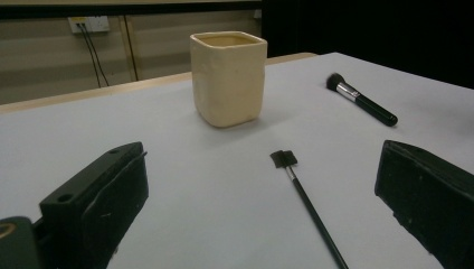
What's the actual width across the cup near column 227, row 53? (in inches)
Probably around 3.8 in.
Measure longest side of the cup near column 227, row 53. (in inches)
5.3 in.
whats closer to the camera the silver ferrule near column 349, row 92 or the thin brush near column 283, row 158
The thin brush is closer.
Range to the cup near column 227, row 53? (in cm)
It's about 27.1 cm away.
